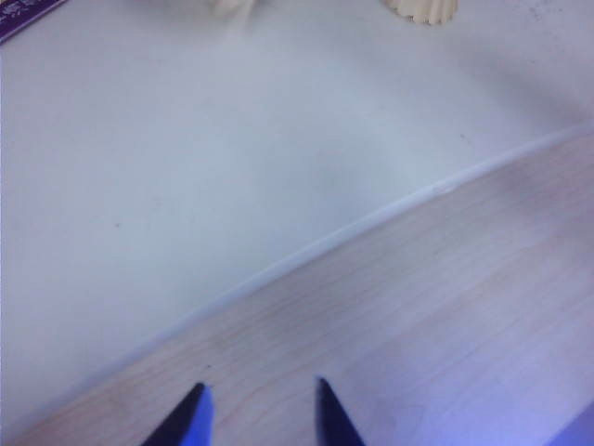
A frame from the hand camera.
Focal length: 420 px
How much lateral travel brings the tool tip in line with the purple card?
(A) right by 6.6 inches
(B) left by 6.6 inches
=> B
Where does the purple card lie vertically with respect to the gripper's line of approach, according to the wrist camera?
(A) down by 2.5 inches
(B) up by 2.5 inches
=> B
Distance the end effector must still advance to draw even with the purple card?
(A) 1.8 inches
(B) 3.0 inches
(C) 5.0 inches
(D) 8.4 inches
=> D
